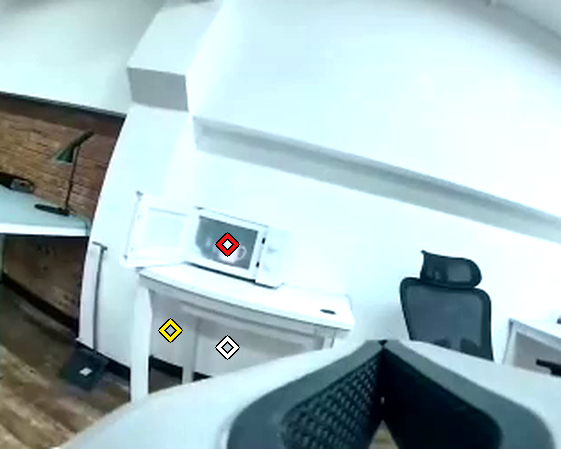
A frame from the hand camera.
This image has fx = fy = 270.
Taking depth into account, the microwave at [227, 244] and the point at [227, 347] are 0.69 m apart.
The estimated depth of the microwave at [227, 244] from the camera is 1.27 m.
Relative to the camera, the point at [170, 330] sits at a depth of 1.63 m.
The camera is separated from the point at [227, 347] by 1.57 m.
